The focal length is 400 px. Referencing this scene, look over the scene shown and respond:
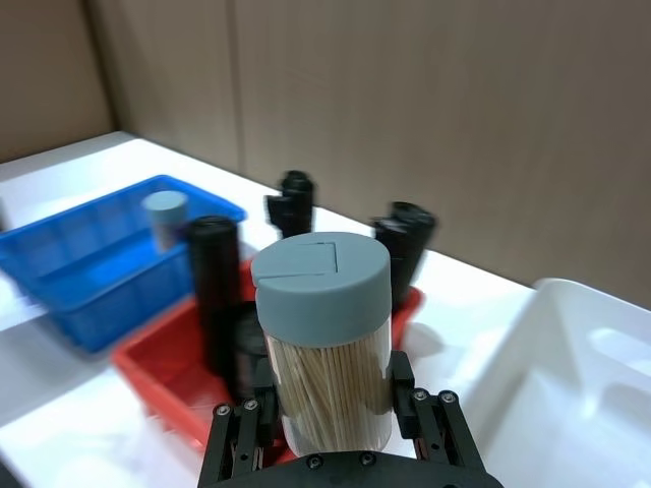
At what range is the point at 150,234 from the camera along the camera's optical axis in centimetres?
58.0

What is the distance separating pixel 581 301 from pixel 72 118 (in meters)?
0.927

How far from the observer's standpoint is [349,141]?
0.587 metres

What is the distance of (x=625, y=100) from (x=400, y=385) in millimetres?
409

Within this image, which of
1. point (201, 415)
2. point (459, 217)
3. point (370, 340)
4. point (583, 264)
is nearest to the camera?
point (370, 340)

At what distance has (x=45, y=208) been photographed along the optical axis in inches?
24.74

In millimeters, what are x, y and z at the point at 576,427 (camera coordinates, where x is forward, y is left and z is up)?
(368, -235, -170)

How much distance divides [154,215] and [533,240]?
1.549 ft

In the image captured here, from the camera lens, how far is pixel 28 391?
37.0 cm

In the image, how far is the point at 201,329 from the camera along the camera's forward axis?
36.8 centimetres

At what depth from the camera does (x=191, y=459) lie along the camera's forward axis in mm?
329

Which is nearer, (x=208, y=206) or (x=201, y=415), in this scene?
(x=201, y=415)

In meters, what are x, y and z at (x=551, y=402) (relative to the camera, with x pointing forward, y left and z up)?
(0.388, -0.223, -0.154)

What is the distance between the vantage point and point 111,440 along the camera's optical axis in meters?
0.337

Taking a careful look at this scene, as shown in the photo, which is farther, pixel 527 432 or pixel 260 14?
pixel 260 14

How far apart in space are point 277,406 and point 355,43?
1.610ft

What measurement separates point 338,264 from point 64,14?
0.889 meters

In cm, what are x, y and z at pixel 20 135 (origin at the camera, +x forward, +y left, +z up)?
(74.8, 57.0, 20.5)

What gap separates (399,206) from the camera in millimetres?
356

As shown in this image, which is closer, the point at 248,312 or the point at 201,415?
the point at 248,312

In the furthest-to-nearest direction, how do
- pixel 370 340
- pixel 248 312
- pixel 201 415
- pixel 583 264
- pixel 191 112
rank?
pixel 191 112 > pixel 583 264 > pixel 201 415 > pixel 248 312 > pixel 370 340

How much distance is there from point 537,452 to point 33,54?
3.150 feet

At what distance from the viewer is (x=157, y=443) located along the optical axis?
1.106 ft
